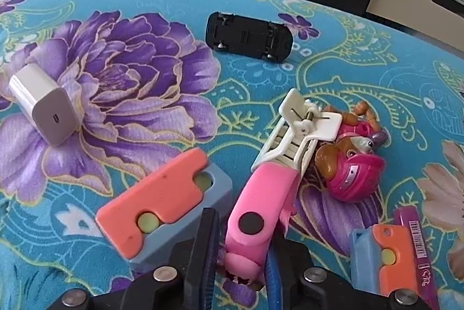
If the white charger got shoved away from the pink-helmeted pup toy, would it move to the right from the camera's view?
A: no
B: yes
-> A: no
To shove the pink-helmeted pup toy toward the middle of the image, which side of it do you press on, left or right?
A: left
B: right
-> B: right
In which direction, rightward or leftward from the camera, would a sideways sweep of the upside-down black toy car bring it into contact with the white charger?
A: leftward
B: rightward
-> A: leftward
If the camera focused exactly on the upside-down black toy car, would the white charger be blurred because it lies behind the focus or in front of the focus?
A: in front of the focus
B: behind the focus
-> A: in front of the focus
To drag a selection box from the center of the upside-down black toy car to the center of the pink toy scissors in top-origin pixel coordinates, would the y displacement be positive or negative?
A: negative
B: positive
-> B: positive
